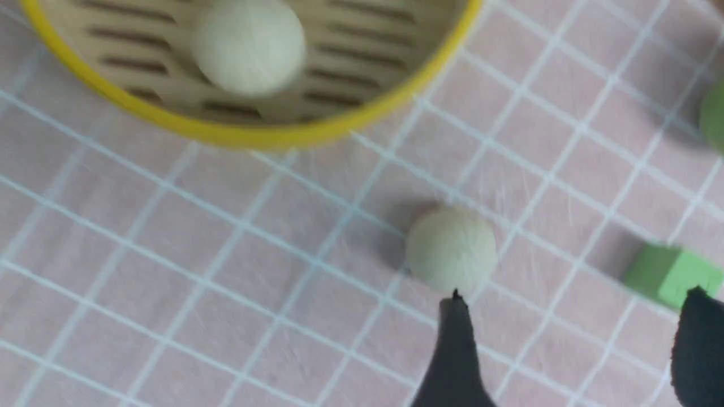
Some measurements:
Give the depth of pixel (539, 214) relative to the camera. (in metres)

approximately 0.321 m

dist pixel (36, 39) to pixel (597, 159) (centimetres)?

approximately 33.4 cm

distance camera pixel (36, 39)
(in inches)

approximately 11.0 in

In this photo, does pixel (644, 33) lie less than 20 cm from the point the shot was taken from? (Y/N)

N

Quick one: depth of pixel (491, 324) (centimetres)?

approximately 32.0 cm

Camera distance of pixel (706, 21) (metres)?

approximately 0.334 m

